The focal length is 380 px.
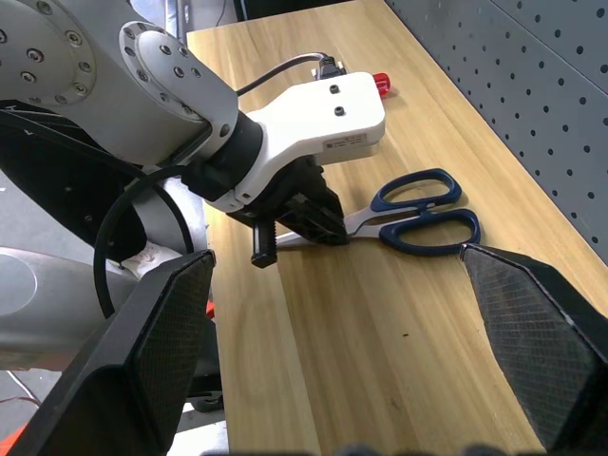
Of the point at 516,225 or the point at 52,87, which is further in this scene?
the point at 516,225

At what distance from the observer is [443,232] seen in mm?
297

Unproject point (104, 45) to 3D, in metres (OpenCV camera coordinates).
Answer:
(-0.082, -0.077, 0.155)

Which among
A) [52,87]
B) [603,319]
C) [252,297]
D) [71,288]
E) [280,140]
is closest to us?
[603,319]

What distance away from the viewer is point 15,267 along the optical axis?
0.975 feet

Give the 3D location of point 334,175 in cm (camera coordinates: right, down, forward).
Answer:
(3.2, -4.9, 34.1)

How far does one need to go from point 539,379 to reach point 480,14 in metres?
0.395

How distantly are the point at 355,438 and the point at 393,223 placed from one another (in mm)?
158

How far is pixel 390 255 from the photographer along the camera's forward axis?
0.288 m

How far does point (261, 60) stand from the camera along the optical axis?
1.530 ft

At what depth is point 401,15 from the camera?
504mm

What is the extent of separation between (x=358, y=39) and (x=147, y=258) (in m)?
0.817

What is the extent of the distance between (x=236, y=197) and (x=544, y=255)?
231mm

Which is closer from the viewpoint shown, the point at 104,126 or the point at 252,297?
the point at 104,126

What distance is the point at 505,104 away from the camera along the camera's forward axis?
0.342m

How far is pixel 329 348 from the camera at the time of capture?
250mm

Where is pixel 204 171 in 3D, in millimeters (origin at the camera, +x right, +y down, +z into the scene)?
(-53, -32, 209)

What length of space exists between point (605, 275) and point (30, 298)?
437 mm

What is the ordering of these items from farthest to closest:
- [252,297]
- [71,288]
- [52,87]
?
[71,288], [252,297], [52,87]

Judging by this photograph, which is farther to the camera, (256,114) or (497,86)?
(497,86)

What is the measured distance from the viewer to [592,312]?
6.7cm

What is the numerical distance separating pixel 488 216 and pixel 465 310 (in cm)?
8.9

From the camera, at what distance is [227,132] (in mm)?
202
